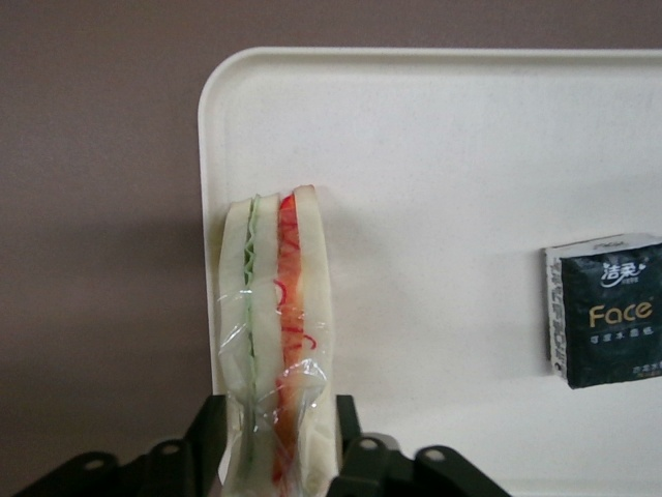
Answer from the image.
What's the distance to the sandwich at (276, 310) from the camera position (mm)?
164 mm
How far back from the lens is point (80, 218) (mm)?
223 mm
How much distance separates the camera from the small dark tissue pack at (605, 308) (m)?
0.19 m
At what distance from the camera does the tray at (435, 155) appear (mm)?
214 mm
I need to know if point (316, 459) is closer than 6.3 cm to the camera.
no
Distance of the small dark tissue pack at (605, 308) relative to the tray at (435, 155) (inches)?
4 in
